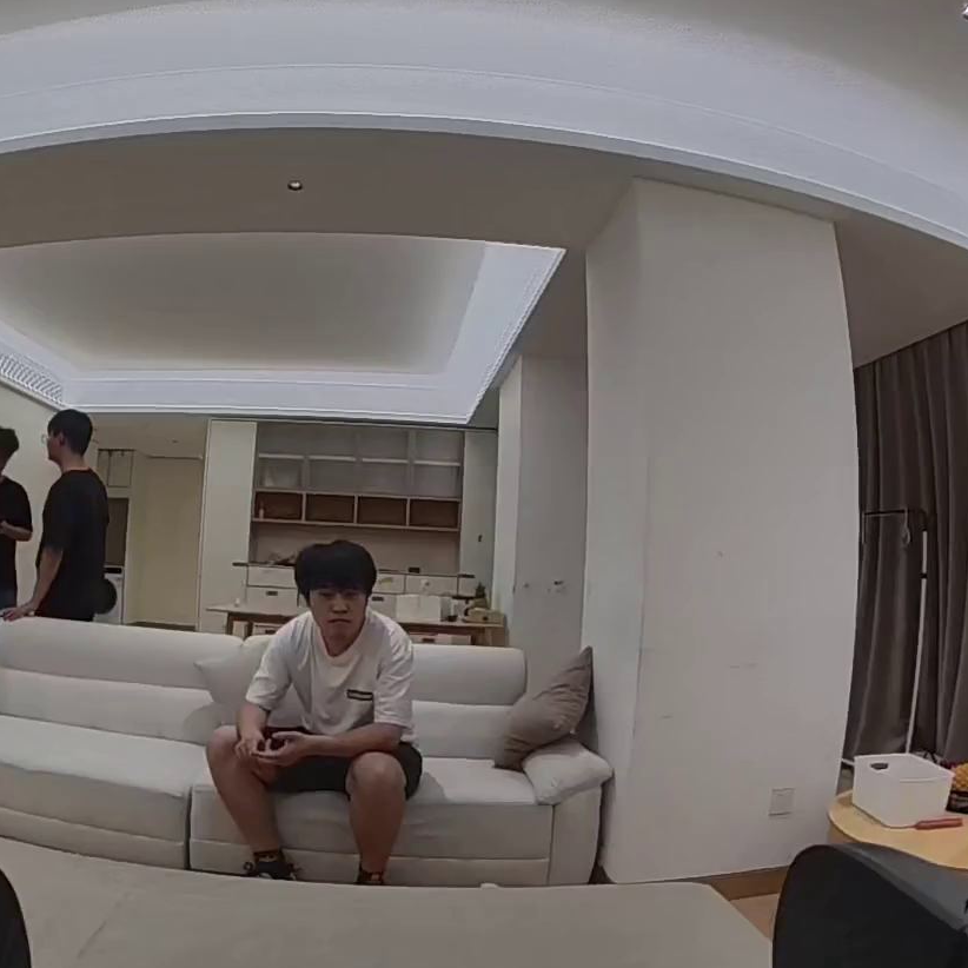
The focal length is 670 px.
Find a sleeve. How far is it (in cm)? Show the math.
Pixel: (395, 683)
Endpoints: (393, 723), (400, 630)
Apparent size = √((400 - 393)² + (723 - 630)²) = 93 px
Real size ≈ 26.7 cm
Depth = focal length × real size / apparent size = 670 × 26.7 / 93 = 192.4 cm
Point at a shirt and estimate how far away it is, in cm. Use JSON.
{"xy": [316, 689], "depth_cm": 199.9}
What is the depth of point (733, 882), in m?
1.85
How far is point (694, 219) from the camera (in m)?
1.92
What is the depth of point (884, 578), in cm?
312.4
